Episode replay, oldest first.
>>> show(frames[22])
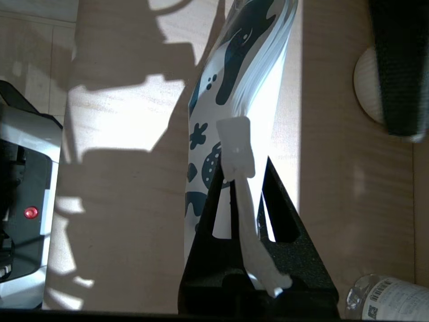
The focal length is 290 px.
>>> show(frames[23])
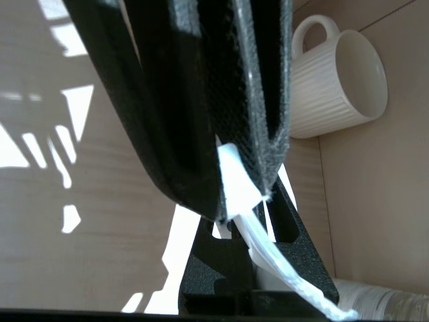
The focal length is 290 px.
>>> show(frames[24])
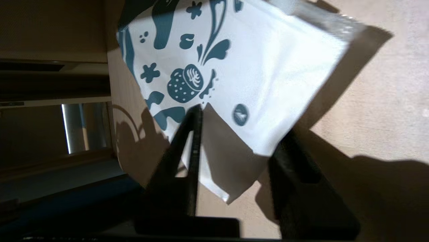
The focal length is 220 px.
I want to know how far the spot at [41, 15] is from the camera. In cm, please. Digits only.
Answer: 29
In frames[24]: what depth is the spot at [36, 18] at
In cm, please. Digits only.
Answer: 29
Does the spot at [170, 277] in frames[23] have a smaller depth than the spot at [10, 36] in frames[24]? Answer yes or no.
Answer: yes
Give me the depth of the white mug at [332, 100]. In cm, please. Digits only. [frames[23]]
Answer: 27
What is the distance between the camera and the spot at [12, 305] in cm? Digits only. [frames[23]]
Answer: 18
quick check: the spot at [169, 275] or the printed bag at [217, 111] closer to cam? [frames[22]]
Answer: printed bag at [217, 111]
